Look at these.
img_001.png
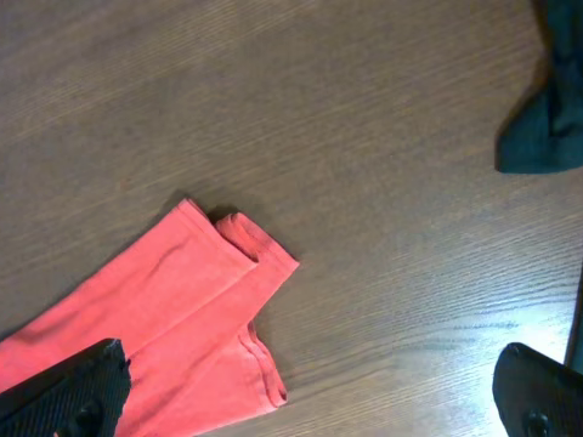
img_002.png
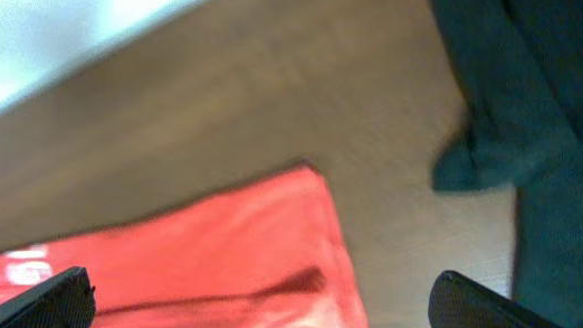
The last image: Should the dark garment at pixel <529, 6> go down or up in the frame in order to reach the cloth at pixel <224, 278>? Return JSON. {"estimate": "down"}
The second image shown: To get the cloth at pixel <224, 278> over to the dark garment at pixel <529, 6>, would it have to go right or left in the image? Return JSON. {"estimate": "right"}
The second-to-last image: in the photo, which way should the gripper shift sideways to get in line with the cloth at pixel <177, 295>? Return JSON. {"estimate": "left"}
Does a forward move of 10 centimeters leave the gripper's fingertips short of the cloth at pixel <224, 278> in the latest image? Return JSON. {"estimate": true}
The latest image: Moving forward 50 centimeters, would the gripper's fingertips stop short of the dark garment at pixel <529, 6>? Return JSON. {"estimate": false}
